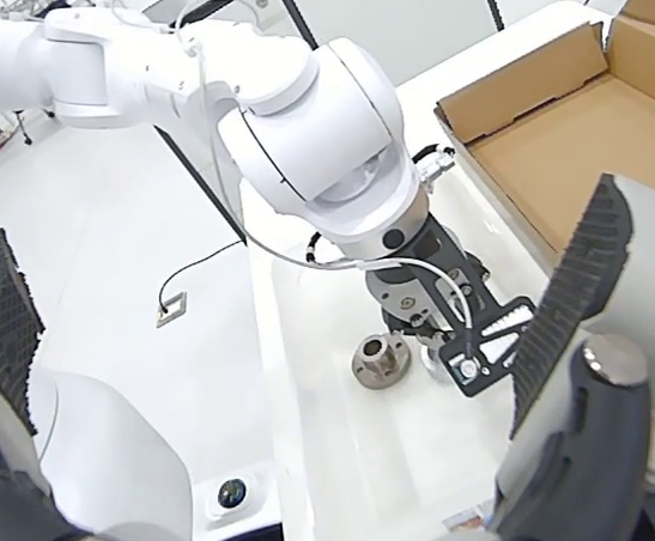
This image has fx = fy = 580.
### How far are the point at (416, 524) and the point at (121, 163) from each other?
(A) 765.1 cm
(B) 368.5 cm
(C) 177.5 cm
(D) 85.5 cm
B

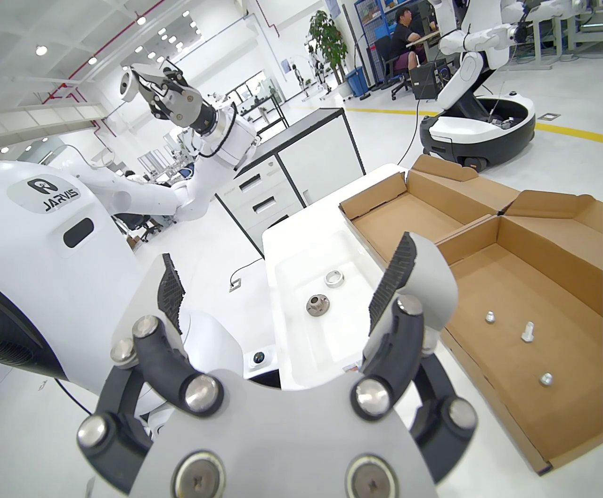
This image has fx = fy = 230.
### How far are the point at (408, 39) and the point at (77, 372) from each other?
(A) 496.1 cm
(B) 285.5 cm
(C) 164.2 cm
A

